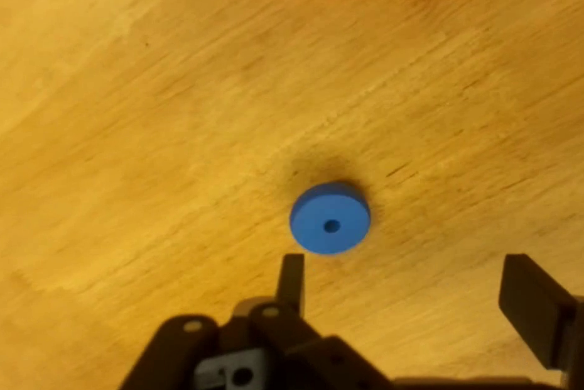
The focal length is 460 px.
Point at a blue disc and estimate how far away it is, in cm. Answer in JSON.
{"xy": [331, 209], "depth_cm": 21.0}
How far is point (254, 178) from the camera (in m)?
0.23
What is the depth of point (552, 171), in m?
0.21
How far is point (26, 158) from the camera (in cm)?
23.5
